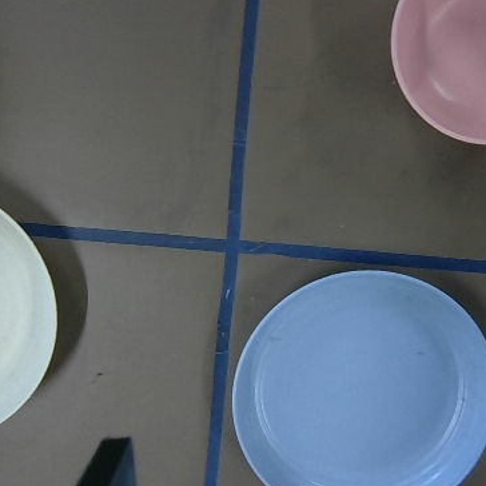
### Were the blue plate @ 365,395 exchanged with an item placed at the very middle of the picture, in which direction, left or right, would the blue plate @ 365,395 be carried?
left

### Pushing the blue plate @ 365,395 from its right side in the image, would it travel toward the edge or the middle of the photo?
the middle

